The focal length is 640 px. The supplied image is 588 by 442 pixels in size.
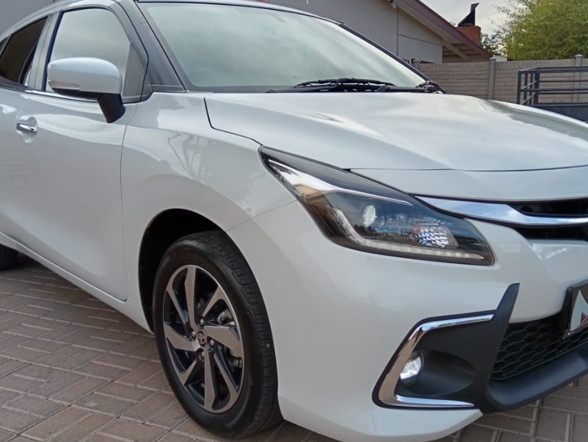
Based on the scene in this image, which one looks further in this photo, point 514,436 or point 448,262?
point 514,436

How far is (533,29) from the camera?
16.4 m

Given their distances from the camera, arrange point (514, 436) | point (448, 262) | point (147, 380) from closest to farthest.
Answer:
point (448, 262)
point (514, 436)
point (147, 380)

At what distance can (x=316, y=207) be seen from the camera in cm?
177

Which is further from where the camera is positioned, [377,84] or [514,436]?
[377,84]

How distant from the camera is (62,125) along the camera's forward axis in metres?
2.95

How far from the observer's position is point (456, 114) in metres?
2.44

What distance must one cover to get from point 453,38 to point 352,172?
708 inches

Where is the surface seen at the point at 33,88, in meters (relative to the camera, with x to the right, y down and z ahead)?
(-1.39, -0.71, 3.48)

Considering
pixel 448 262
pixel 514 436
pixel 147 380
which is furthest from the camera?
pixel 147 380

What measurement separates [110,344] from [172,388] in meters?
0.86

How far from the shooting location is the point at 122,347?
3179 millimetres

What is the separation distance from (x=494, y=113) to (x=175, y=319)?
152cm

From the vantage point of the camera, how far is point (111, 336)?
3324mm

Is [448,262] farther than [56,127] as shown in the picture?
No

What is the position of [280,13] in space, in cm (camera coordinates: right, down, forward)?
(-7, -107, 334)

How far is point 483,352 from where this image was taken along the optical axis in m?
1.74

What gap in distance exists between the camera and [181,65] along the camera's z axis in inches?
99.6

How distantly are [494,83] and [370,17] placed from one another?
3210 millimetres

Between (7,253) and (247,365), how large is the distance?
2.99m

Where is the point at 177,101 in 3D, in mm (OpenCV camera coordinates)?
(-425, -434, 2352)

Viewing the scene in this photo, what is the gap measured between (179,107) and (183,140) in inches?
7.5

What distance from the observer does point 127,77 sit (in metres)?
2.64
